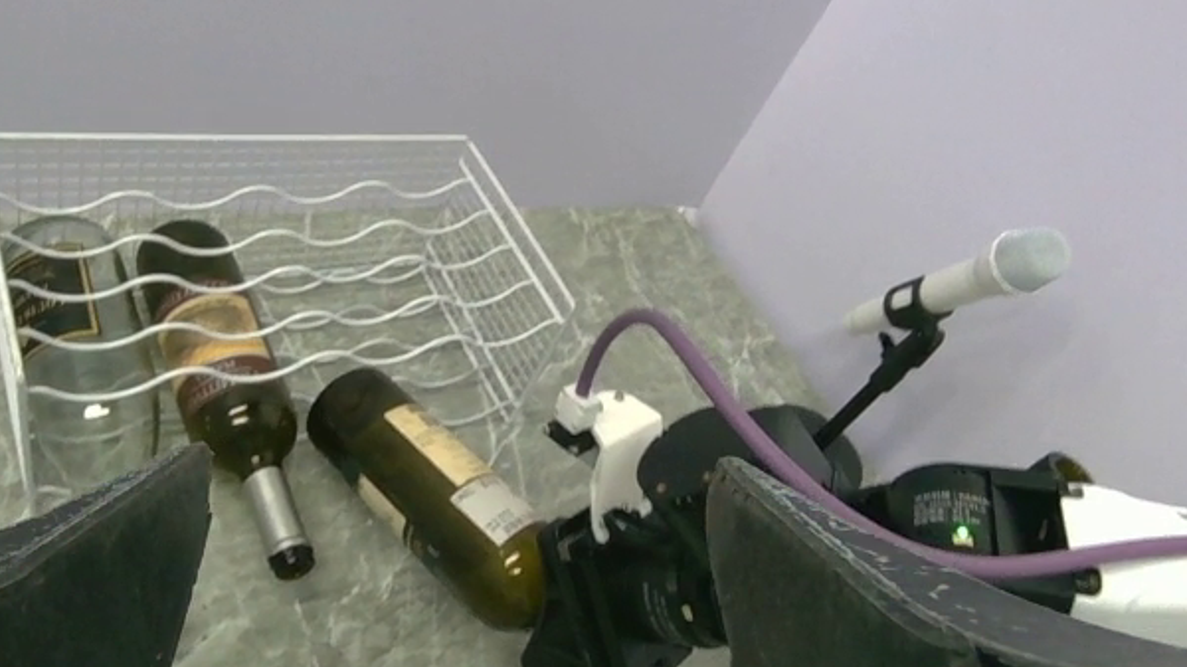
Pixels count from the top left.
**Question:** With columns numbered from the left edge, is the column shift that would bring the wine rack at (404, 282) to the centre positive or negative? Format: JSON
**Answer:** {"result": "positive"}

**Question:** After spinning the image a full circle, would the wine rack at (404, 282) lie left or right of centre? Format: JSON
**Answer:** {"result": "left"}

